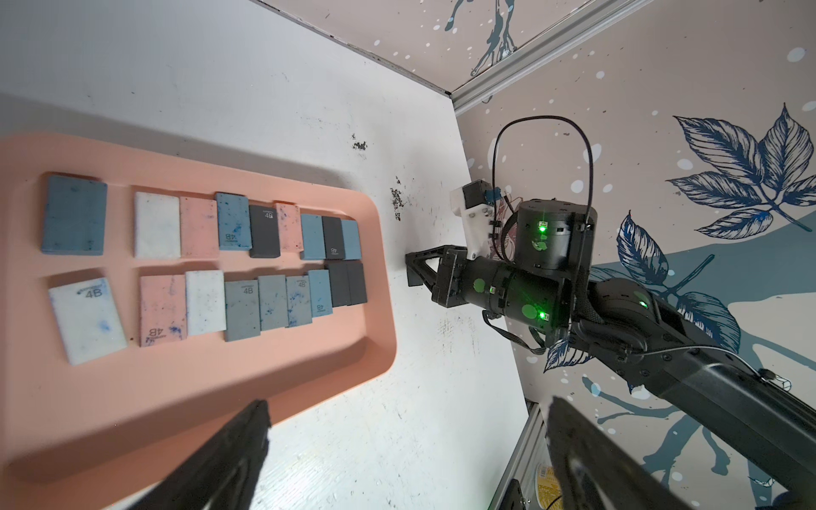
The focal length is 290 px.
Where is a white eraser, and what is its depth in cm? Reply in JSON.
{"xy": [92, 333], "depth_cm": 17.2}
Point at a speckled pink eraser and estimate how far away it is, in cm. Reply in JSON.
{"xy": [162, 291], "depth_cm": 20.1}
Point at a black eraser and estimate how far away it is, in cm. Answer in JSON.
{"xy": [262, 215], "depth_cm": 26.2}
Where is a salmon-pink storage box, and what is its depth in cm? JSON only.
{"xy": [103, 422], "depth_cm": 17.6}
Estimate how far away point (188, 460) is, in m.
0.069
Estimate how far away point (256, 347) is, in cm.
24.8
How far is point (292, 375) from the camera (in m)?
0.267
